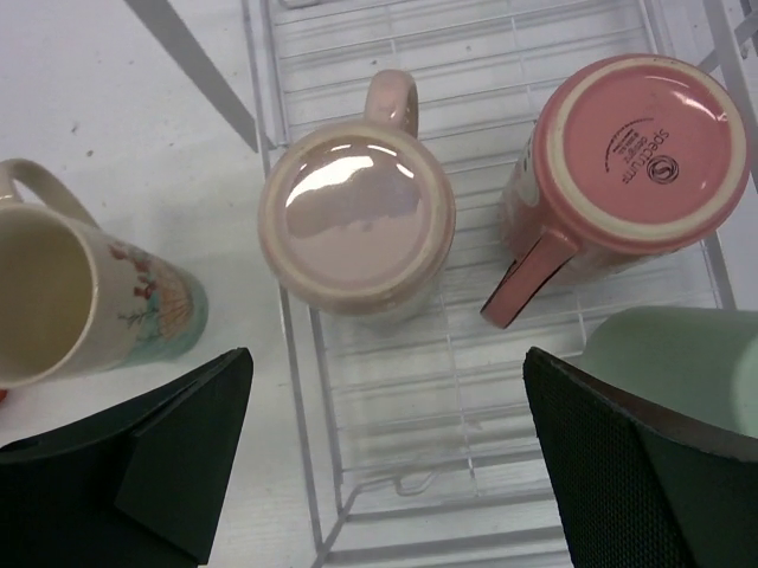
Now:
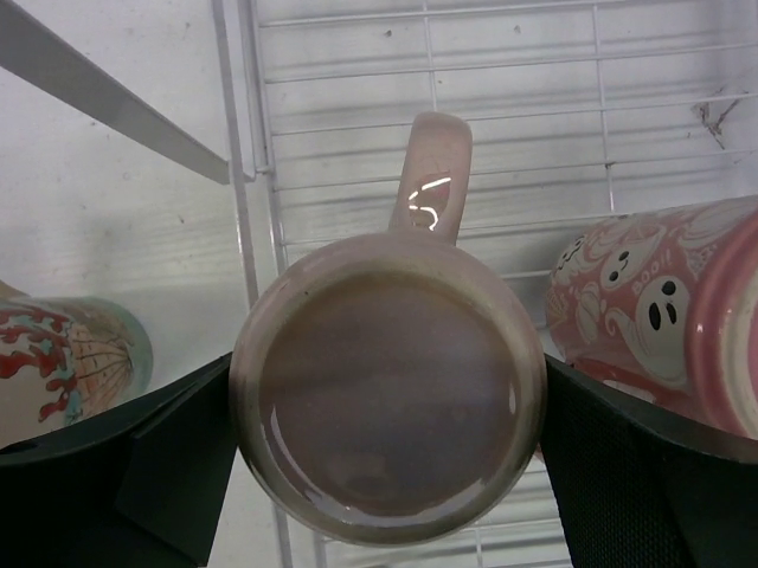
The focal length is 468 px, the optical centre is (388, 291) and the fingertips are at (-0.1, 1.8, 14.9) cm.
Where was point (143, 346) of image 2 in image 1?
[202, 300]
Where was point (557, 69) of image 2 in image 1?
[498, 69]
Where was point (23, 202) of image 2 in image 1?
[123, 201]
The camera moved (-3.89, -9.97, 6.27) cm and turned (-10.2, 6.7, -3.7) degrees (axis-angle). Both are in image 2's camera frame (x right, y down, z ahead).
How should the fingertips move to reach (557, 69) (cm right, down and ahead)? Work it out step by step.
Match in image 1: (498, 69)
Lens distortion: small
Corrected for the turn = (498, 69) rotated by (10.2, -6.7, 3.7) degrees = (468, -30)
Disparity in y = -30 - 69 = -99 px
Pixels from centre = -30 - 291 = -321 px
Depth = (focal length × move down - pixels from centre × move ahead) / disparity = (468 × (-9.97) - (-321) × 6.27) / (-99) = (-4665.96 - (-2012.67)) / (-99) = -2653.29 / (-99) = 26.8 cm
Right of the camera ≈ 9.8 cm
Down from the camera ≈ -13.0 cm
From the fingertips = (right, down, depth) - fingertips = (9.8, -13.0, 26.8) - (-0.1, 1.8, 14.9) = (9.9, -14.8, 11.9) cm
Would closing now pinch that exact spot? no
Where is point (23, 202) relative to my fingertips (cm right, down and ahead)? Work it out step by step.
Match in image 1: (123, 201)
Lens distortion: small
Corrected for the turn = (123, 201) rotated by (10.2, -6.7, 3.7) degrees = (37, 77)
Disparity in y = 77 - 202 = -125 px
Pixels from centre = 77 - 291 = -214 px
Depth = (focal length × move down - pixels from centre × move ahead) / disparity = (468 × (-9.97) - (-214) × 6.27) / (-125) = (-4665.96 - (-1341.78)) / (-125) = -3324.18 / (-125) = 26.6 cm
Right of the camera ≈ -21.1 cm
Down from the camera ≈ -5.1 cm
From the fingertips = (right, down, depth) - fingertips = (-21.1, -5.1, 26.6) - (-0.1, 1.8, 14.9) = (-21.0, -6.9, 11.7) cm
Would closing now pinch that exact spot? no
